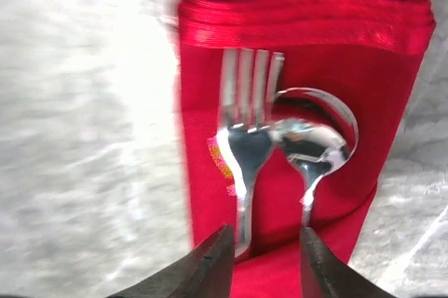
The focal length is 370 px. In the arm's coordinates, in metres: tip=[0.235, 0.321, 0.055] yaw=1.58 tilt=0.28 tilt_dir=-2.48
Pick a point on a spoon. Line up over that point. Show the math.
Spoon: pixel (313, 146)
Where the gripper would land: (278, 194)
Offset right in the image ≈ 0.016 m
Offset up in the image ≈ 0.030 m
Image right, in the arm's axes = (cos(yaw), sin(yaw)) = (cos(1.58), sin(1.58)) = (-0.009, 1.000)
Image up, in the arm's axes = (-sin(yaw), cos(yaw)) = (-1.000, -0.009)
Move = offset right * image right + offset up * image up = 0.016 * (-0.009, 1.000) + 0.030 * (-1.000, -0.009) = (-0.030, 0.016) m
New position = tip + move = (0.235, 0.321) + (-0.030, 0.016) = (0.205, 0.337) m
Distance to move = sqrt((-0.030)^2 + 0.016^2) = 0.034 m
Lined up before the move (within 0.02 m)? 0.034 >= 0.02, so no
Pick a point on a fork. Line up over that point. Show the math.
Fork: pixel (247, 96)
Where the gripper would land: (278, 194)
Offset right in the image ≈ -0.011 m
Offset up in the image ≈ 0.049 m
Image right, in the arm's axes = (cos(yaw), sin(yaw)) = (cos(1.58), sin(1.58)) = (-0.009, 1.000)
Image up, in the arm's axes = (-sin(yaw), cos(yaw)) = (-1.000, -0.009)
Move = offset right * image right + offset up * image up = -0.011 * (-0.009, 1.000) + 0.049 * (-1.000, -0.009) = (-0.049, -0.011) m
New position = tip + move = (0.235, 0.321) + (-0.049, -0.011) = (0.186, 0.310) m
Distance to move = sqrt((-0.049)^2 + (-0.011)^2) = 0.050 m
Lined up before the move (within 0.02 m)? 0.050 >= 0.02, so no
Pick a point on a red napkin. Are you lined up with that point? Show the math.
Red napkin: pixel (352, 34)
Where the gripper would land: (278, 194)
Offset right in the image ≈ 0.027 m
Offset up in the image ≈ 0.072 m
Image right, in the arm's axes = (cos(yaw), sin(yaw)) = (cos(1.58), sin(1.58)) = (-0.009, 1.000)
Image up, in the arm's axes = (-sin(yaw), cos(yaw)) = (-1.000, -0.009)
Move = offset right * image right + offset up * image up = 0.027 * (-0.009, 1.000) + 0.072 * (-1.000, -0.009) = (-0.072, 0.026) m
New position = tip + move = (0.235, 0.321) + (-0.072, 0.026) = (0.163, 0.347) m
Distance to move = sqrt((-0.072)^2 + 0.026^2) = 0.077 m
Lined up (within 0.02 m)? 0.077 >= 0.02, so no
